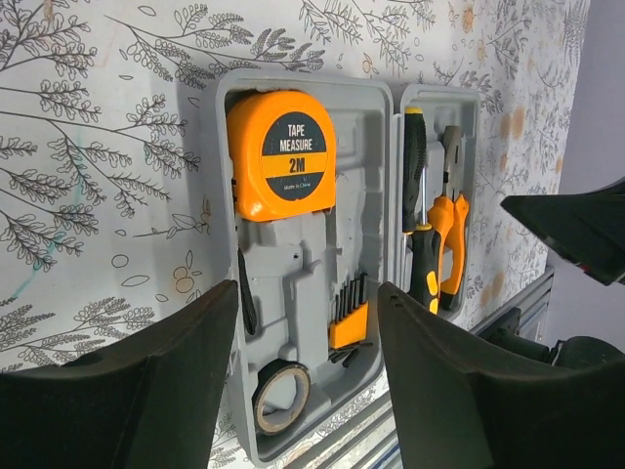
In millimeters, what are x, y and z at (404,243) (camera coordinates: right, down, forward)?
(64, 3, 271)

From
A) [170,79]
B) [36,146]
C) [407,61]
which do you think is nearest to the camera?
[36,146]

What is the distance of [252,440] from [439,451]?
140 mm

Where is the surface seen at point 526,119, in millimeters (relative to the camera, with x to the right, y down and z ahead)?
(261, -147, 463)

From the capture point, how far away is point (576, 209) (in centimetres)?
27.6

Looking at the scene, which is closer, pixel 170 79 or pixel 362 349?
pixel 170 79

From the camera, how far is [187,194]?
16.9cm

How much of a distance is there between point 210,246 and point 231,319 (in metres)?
0.052

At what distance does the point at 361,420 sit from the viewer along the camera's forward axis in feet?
1.030

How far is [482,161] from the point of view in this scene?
390 millimetres

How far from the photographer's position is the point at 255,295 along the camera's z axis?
0.645 ft

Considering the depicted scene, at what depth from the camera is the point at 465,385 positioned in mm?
66

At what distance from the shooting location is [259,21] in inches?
7.03

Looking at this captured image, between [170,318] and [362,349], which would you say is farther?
[362,349]

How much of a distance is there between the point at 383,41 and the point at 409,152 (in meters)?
0.075

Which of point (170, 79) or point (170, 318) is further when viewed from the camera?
point (170, 79)

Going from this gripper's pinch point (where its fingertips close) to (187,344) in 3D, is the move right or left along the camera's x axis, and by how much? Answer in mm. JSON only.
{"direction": "left", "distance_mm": 27}

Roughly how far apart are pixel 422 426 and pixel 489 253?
16.04 inches

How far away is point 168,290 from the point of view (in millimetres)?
171

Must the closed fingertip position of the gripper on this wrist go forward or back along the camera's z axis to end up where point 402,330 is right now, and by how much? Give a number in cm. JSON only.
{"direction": "back", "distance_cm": 4.0}

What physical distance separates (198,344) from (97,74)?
10.6cm

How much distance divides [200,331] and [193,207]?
85 mm

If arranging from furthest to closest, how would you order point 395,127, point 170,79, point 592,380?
point 395,127
point 170,79
point 592,380

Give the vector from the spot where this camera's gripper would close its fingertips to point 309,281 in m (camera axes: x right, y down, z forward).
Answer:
(0.001, 0.005, 0.060)

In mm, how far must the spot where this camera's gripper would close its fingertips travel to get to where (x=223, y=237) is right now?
43

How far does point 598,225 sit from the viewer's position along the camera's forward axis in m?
0.271

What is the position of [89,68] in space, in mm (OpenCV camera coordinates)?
(-81, -61, 134)
